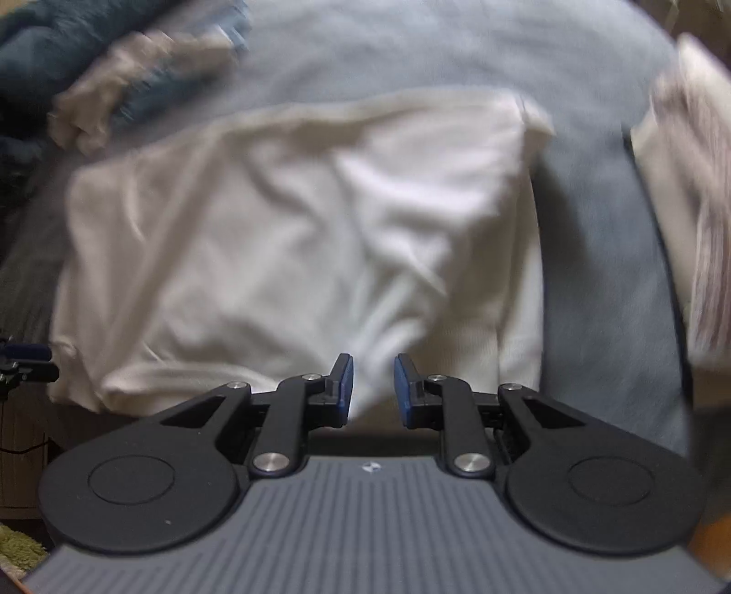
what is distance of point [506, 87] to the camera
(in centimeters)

35.3 cm.

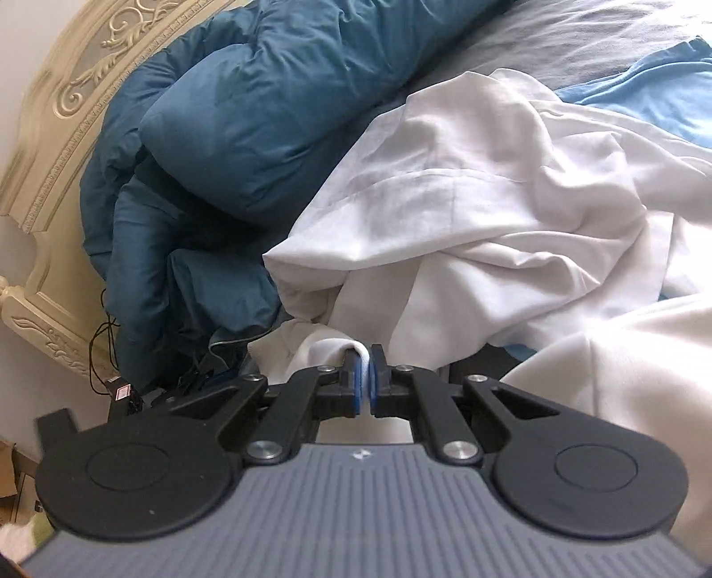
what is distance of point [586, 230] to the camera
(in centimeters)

17.7 cm.

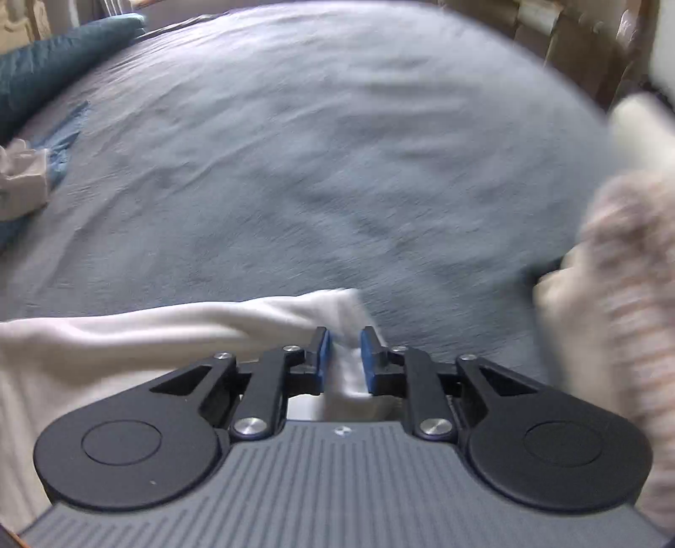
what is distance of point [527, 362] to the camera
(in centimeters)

18.2 cm.

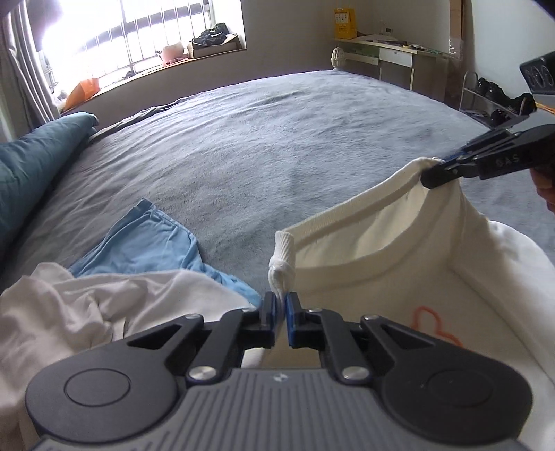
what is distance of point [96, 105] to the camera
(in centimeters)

122.1 cm.

